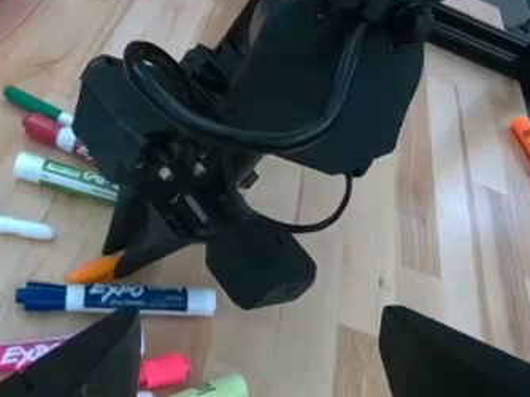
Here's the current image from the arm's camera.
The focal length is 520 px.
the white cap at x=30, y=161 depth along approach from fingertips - 0.25 meters
